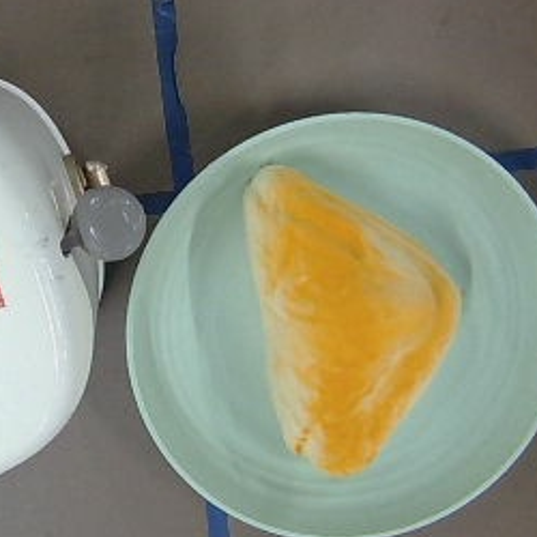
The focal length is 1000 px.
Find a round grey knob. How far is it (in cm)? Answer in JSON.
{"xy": [106, 228], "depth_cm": 31.5}
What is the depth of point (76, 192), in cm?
36.3
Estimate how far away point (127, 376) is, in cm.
46.1
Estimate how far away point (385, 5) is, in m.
0.434
